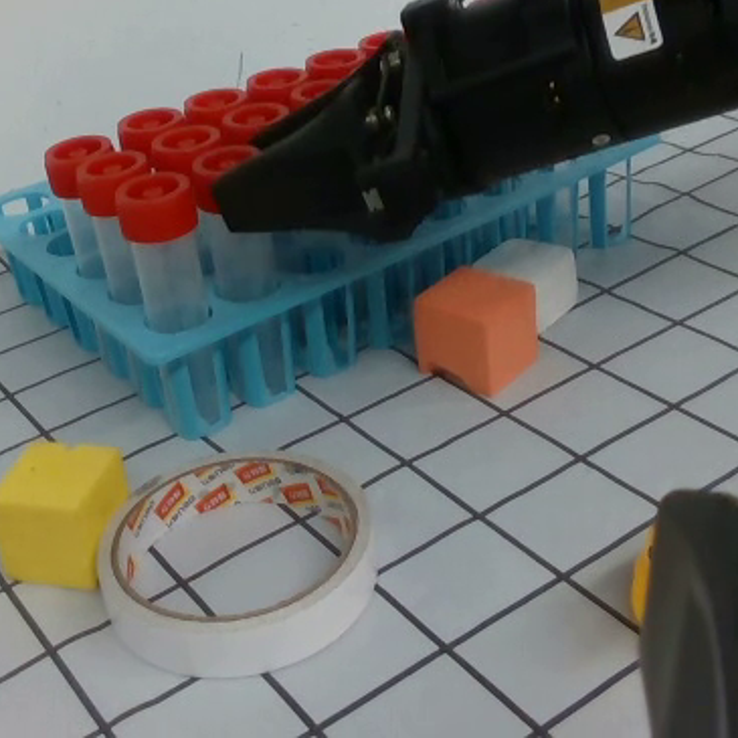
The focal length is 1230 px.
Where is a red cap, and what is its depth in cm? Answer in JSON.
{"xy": [154, 203], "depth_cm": 44.5}
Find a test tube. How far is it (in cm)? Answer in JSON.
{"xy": [104, 172], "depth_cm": 48.7}
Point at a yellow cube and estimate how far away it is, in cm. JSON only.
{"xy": [59, 494], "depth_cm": 41.5}
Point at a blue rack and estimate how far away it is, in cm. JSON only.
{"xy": [346, 304], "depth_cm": 51.6}
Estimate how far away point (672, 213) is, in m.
0.622
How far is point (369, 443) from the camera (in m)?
0.475
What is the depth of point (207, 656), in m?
0.373
